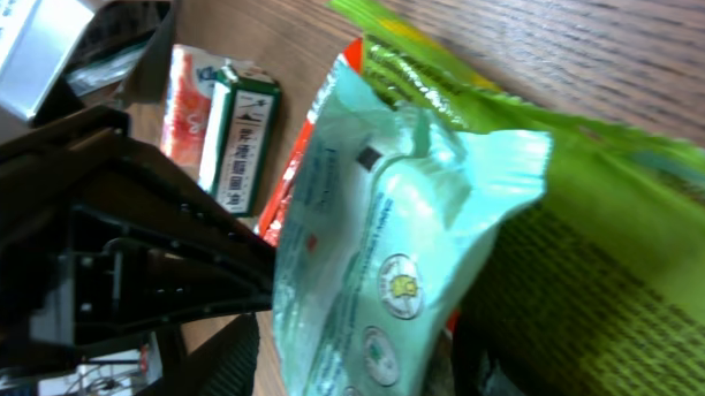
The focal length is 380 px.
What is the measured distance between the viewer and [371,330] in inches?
3.42

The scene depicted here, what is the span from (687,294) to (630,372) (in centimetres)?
1.8

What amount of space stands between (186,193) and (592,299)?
0.129 m

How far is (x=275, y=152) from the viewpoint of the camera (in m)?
0.234

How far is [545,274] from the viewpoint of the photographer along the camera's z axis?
0.267 ft

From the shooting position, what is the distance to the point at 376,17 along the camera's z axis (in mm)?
111

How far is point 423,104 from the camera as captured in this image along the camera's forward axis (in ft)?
0.347

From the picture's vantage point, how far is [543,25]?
0.344 ft

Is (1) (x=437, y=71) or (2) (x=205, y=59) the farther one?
(2) (x=205, y=59)

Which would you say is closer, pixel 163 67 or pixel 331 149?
pixel 331 149

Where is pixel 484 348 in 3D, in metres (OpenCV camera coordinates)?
(0.026, 0.029, 0.073)

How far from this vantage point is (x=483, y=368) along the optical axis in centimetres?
7.2

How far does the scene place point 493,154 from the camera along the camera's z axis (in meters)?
0.074

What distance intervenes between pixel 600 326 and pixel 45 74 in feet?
0.452

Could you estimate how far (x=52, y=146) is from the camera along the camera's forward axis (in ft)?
0.405

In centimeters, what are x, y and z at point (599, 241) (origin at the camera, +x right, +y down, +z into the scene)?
(5.0, 0.9, 7.4)

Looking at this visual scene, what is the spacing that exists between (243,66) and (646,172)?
222 mm

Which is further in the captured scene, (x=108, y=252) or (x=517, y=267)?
(x=108, y=252)

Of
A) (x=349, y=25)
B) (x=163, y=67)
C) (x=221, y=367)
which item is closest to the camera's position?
(x=221, y=367)

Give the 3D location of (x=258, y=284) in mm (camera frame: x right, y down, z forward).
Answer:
(-35, 33, 142)

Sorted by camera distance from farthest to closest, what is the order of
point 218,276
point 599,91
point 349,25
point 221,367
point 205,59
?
point 205,59 > point 349,25 > point 218,276 > point 599,91 > point 221,367

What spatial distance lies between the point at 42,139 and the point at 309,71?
12.4cm

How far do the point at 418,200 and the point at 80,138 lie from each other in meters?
0.134
